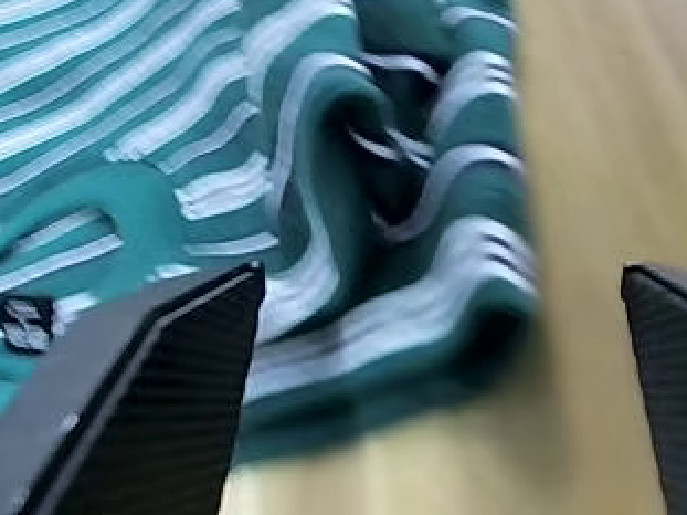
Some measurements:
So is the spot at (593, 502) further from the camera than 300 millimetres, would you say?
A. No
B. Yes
A.
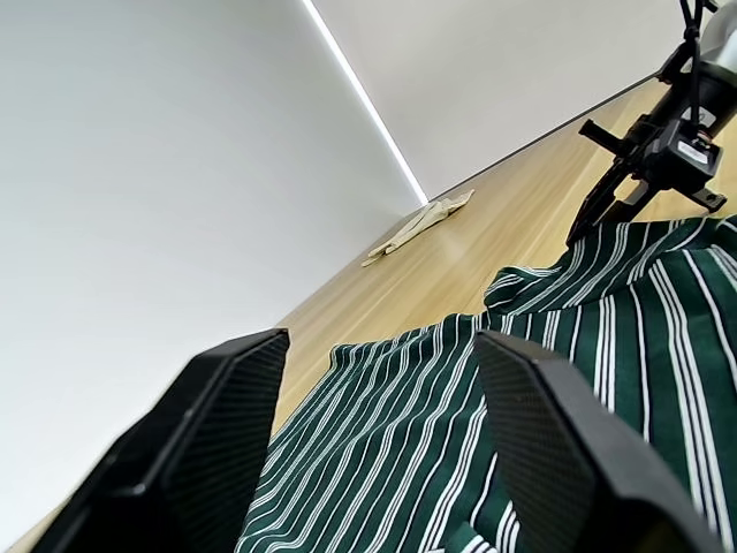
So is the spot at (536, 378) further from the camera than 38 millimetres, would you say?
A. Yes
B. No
A.
